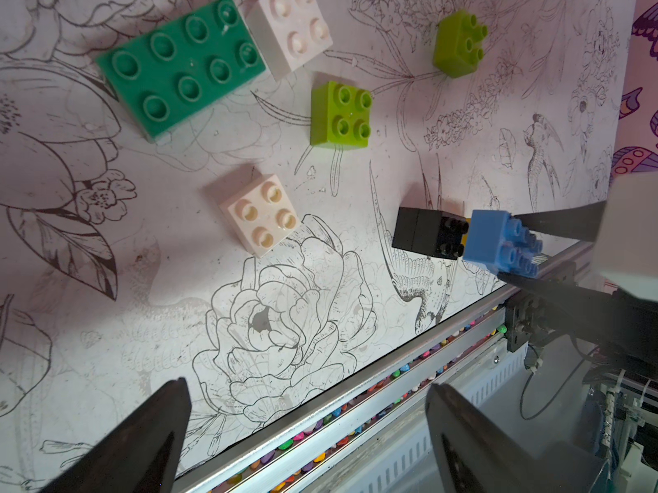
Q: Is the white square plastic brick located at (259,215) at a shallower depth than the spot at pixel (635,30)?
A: Yes.
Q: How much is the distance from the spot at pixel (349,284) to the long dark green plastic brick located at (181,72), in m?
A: About 0.159 m.
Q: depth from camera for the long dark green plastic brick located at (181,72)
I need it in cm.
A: About 11.3 cm.
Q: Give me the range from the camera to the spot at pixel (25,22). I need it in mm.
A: About 97 mm.
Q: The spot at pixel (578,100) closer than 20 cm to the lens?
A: No.
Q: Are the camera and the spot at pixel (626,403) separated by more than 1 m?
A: No.
